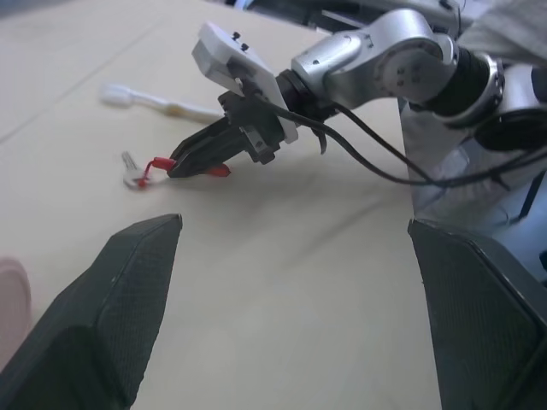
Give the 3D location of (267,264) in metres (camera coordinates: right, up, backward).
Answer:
(-0.004, -0.046, -0.266)

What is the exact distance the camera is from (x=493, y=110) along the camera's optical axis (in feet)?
1.00

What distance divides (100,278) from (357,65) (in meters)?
0.26

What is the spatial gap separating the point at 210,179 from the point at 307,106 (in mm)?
111

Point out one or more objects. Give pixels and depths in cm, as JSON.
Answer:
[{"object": "toothbrush", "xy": [163, 102], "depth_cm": 38.4}]

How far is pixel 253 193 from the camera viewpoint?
316 millimetres

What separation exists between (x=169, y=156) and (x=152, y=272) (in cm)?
27.3

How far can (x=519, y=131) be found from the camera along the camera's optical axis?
0.31m

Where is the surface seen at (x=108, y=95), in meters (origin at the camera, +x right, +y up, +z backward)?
(-0.193, 0.131, -0.391)

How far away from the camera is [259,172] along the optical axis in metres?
0.34

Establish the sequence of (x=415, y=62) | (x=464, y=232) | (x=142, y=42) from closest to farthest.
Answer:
(x=464, y=232), (x=415, y=62), (x=142, y=42)

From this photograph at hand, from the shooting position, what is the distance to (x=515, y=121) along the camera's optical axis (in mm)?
300

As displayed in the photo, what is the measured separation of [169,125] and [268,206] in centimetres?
15.2

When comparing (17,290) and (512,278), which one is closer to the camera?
(512,278)

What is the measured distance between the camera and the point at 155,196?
0.30m

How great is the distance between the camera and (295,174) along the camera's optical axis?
0.34 m

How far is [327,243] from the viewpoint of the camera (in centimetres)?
29.1

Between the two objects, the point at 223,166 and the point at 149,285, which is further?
the point at 223,166
